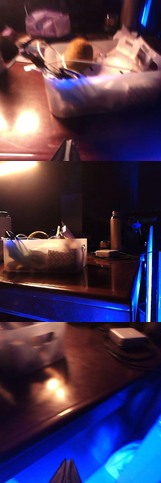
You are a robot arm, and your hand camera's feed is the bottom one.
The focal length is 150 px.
**Question:** How far is the box near (34, 342) from the fingertips, broken down into sideways, up-down and forward-back, in cm? Leave out the unit. Count right and down and forward as positive.
**Answer:** (-8.3, -2.9, 22.7)

